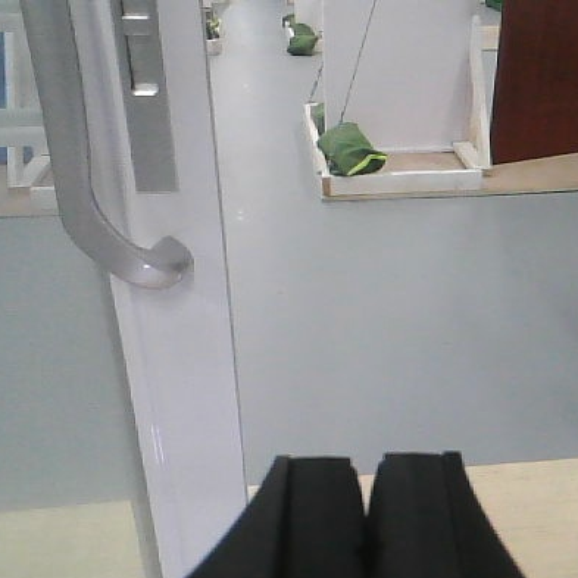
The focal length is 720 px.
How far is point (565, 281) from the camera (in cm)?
215.6
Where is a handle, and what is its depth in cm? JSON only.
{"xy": [155, 268], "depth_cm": 46.0}
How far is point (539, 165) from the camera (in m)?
3.03
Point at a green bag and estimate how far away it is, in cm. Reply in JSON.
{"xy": [344, 146], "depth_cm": 272.2}
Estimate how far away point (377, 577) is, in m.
0.09
